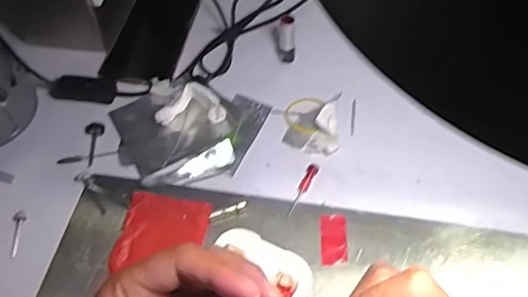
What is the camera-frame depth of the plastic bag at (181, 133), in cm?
49.0
